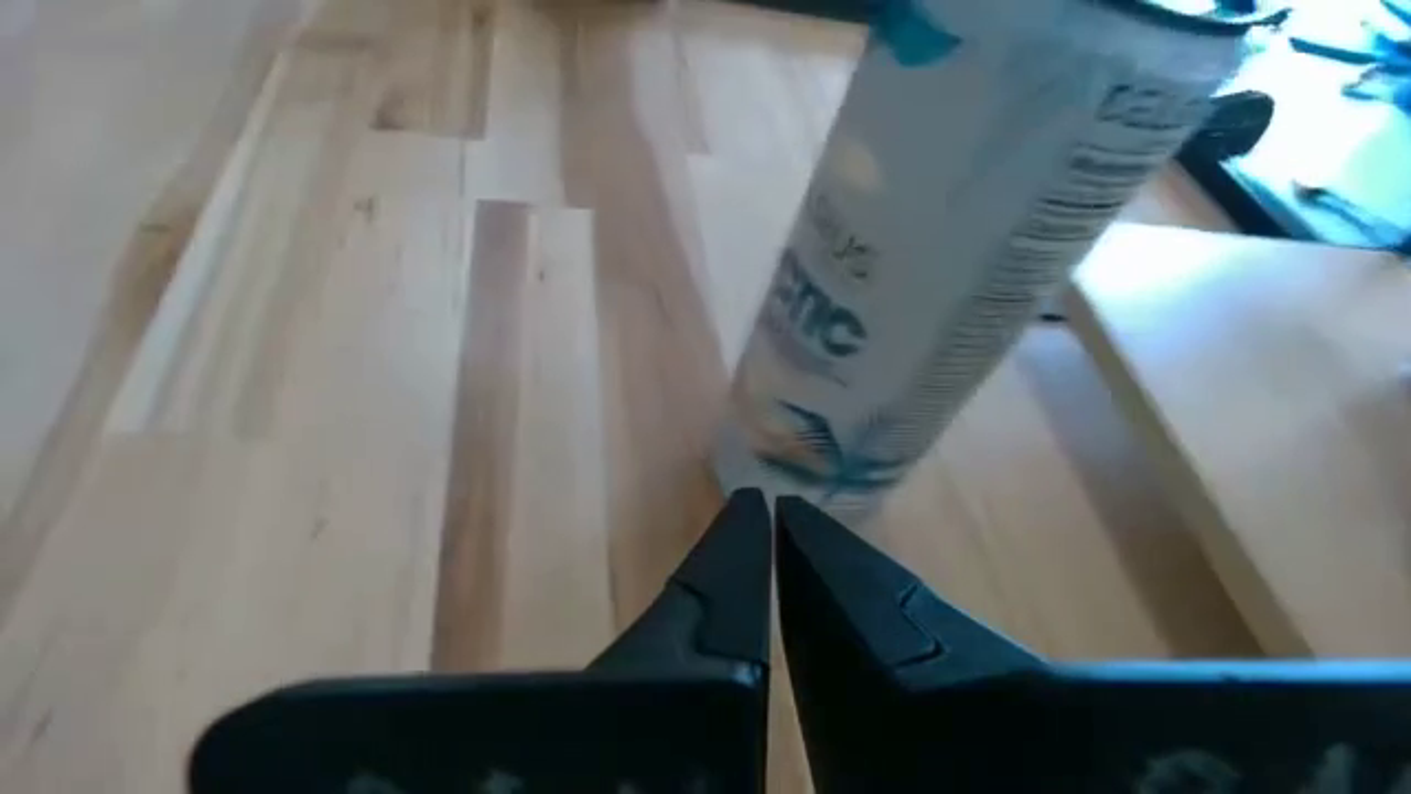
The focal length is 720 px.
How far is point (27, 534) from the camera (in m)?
0.17
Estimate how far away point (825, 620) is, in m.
0.07
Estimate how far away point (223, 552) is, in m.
0.17
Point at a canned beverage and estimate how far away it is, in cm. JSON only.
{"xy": [1026, 100], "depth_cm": 11.6}
